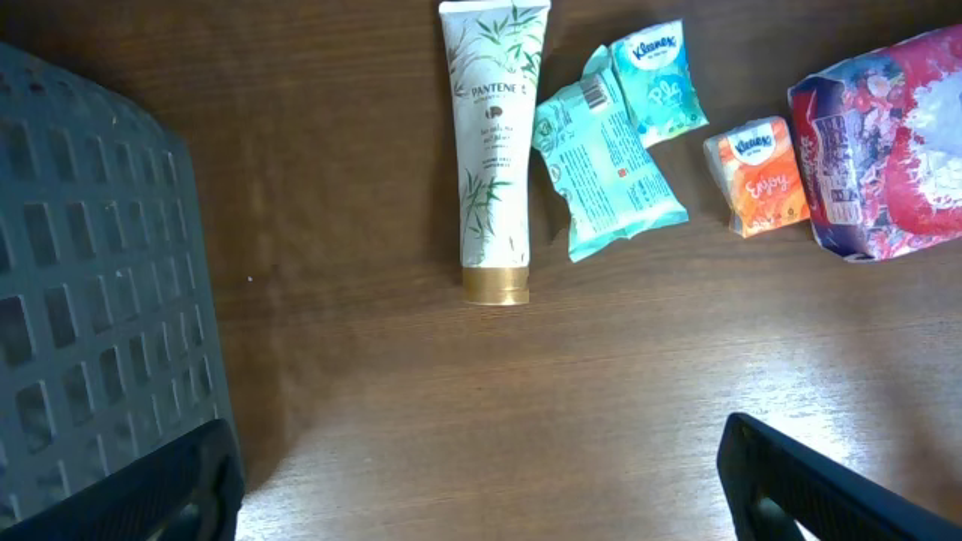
Q: Measure the width of the orange pack from the image. Report lengths in inches.
A: 2.1
Q: Which has the lower depth value, the grey basket or the orange pack?
A: grey basket
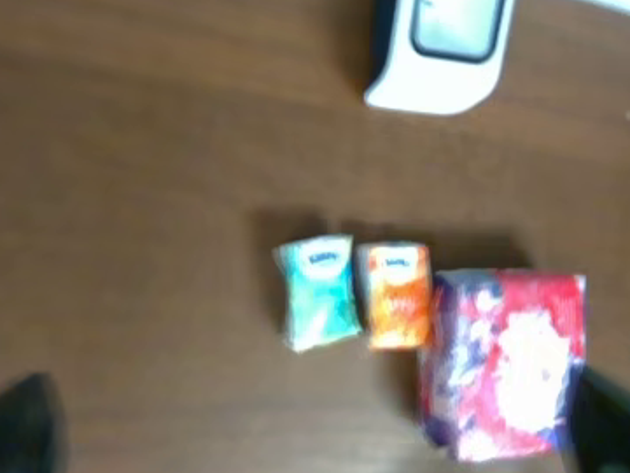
Q: Measure the width of the pale green packet from the image. Report lengths in inches.
A: 1.8
